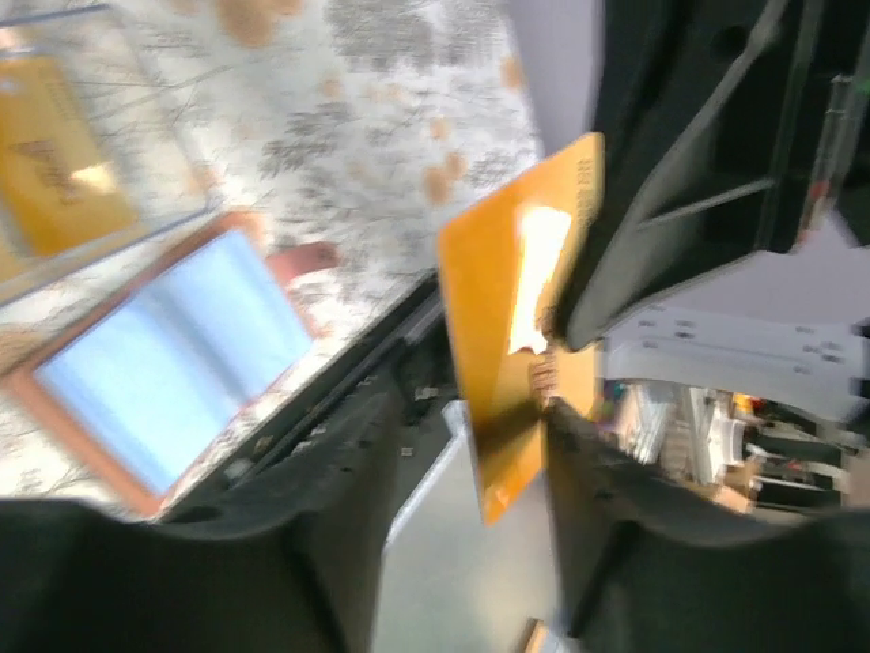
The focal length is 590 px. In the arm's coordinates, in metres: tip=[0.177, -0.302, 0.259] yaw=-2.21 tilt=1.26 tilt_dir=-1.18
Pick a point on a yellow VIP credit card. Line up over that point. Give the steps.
Yellow VIP credit card: pixel (6, 95)
Where the gripper would land: (467, 406)
Offset right in the image ≈ -0.023 m
Offset up in the image ≈ 0.137 m
Image right, in the arm's axes = (cos(yaw), sin(yaw)) = (cos(-2.21), sin(-2.21)) = (-0.597, -0.803)
Image up, in the arm's axes = (-sin(yaw), cos(yaw)) = (0.803, -0.597)
Move = offset right × image right + offset up × image up = -0.023 × (-0.597, -0.803) + 0.137 × (0.803, -0.597) = (0.124, -0.063) m
Target = tip + move = (0.177, -0.302) + (0.124, -0.063) = (0.301, -0.365) m
Distance to move = √(0.124² + (-0.063)²) = 0.139 m
Lined up before moving (within 0.02 m)? 0.139 ≥ 0.02, so no
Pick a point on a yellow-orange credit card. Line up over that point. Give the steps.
Yellow-orange credit card: pixel (510, 241)
Where the gripper would land: (467, 406)
Offset right in the image ≈ -0.020 m (measured in the arm's xy plane; from this camera angle, the point appears right of the landing spot)
Offset up in the image ≈ 0.035 m
Image right, in the arm's axes = (cos(yaw), sin(yaw)) = (cos(-2.21), sin(-2.21)) = (-0.597, -0.803)
Image up, in the arm's axes = (-sin(yaw), cos(yaw)) = (0.803, -0.597)
Move = offset right × image right + offset up × image up = -0.020 × (-0.597, -0.803) + 0.035 × (0.803, -0.597) = (0.040, -0.005) m
Target = tip + move = (0.177, -0.302) + (0.040, -0.005) = (0.217, -0.307) m
Distance to move = √(0.040² + (-0.005)²) = 0.040 m
Lined up before moving (within 0.02 m)? 0.040 ≥ 0.02, so no
